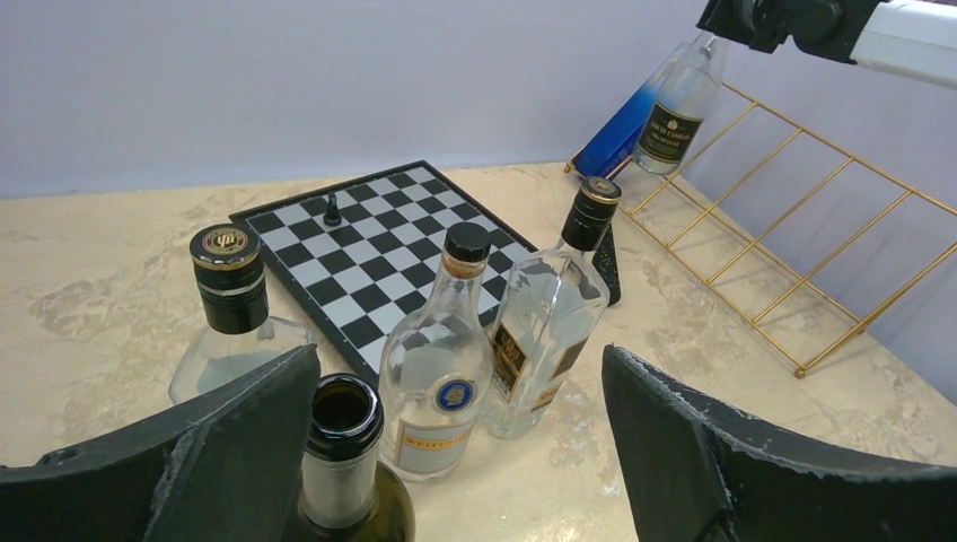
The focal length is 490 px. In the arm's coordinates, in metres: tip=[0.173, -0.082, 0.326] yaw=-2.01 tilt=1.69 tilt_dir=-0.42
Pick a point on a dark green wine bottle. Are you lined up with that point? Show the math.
Dark green wine bottle: at (353, 507)
Spot straight below the gripper: (414, 520)
Offset right in the picture ≈ -0.026 m
Offset up in the picture ≈ -0.015 m (measured in the arm's xy plane; from this camera angle, the point appears above the landing spot)
Picture right, in the arm's axes = (cos(yaw), sin(yaw)) = (cos(-2.01), sin(-2.01)) = (-0.425, -0.905)
Picture up, in the arm's axes = (-sin(yaw), cos(yaw)) = (0.905, -0.425)
Move = offset right × picture right + offset up × picture up = -0.026 × (-0.425, -0.905) + (-0.015) × (0.905, -0.425) = (-0.003, 0.030) m
New position = tip + move = (0.173, -0.082) + (-0.003, 0.030) = (0.170, -0.052) m
Length of the move = √((-0.003)² + 0.030²) = 0.030 m
Lined up (within 0.02 m)? 0.030 ≥ 0.02, so no
